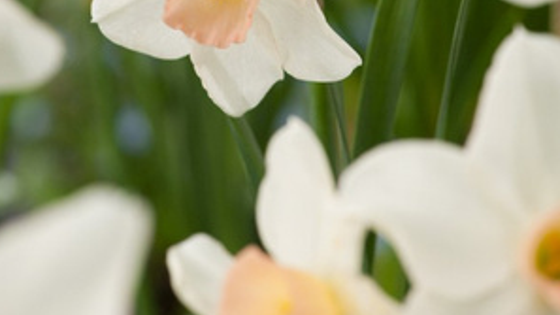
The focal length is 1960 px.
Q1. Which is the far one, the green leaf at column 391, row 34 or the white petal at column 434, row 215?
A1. That would be the green leaf.

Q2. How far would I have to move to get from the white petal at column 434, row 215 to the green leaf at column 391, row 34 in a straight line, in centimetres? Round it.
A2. It's about 12cm.

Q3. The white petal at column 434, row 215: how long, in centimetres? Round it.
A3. It's about 4cm long.

